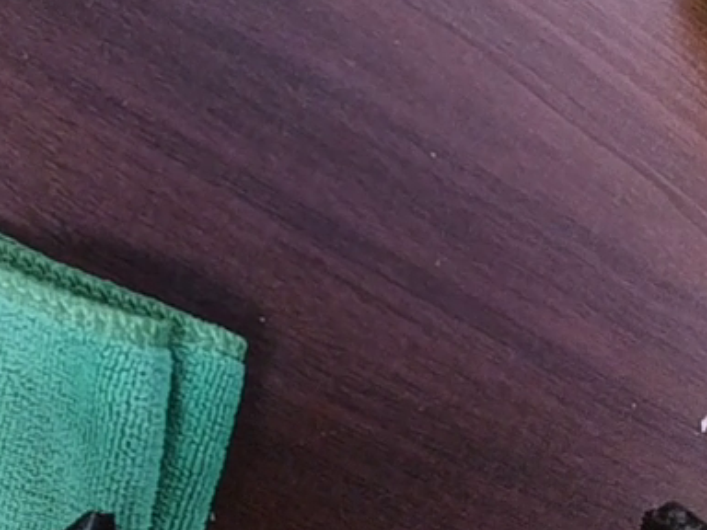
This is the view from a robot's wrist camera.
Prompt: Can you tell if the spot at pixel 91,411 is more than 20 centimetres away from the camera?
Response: No

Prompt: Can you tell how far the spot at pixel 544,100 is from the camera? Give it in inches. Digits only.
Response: 6.8

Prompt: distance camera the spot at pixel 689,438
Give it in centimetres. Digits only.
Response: 15.1

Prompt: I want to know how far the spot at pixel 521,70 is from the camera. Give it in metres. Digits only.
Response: 0.174

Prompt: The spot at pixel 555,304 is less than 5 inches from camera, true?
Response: No

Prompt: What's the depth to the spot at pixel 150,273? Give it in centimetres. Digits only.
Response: 13.3

